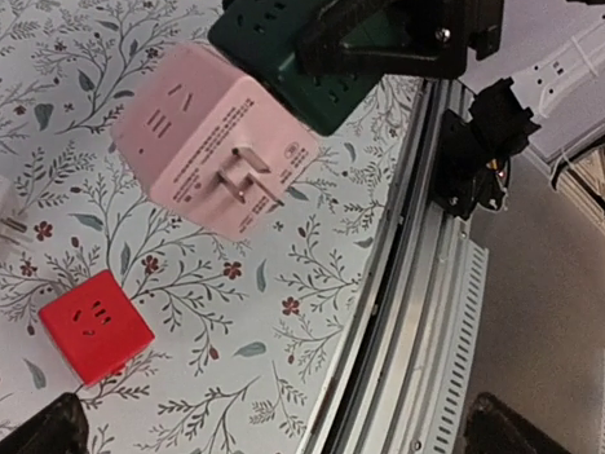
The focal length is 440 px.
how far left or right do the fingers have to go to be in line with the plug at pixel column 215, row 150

left by 2 centimeters

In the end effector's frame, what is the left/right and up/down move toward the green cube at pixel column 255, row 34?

left by 1 centimeter and up by 8 centimeters

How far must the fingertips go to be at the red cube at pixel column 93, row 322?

21 centimeters

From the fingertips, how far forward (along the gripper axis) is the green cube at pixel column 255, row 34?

11 centimeters

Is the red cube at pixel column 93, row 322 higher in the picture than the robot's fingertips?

yes

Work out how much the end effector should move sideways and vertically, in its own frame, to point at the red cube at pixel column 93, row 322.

left by 12 centimeters; down by 10 centimeters

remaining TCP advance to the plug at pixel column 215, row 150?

9 centimeters

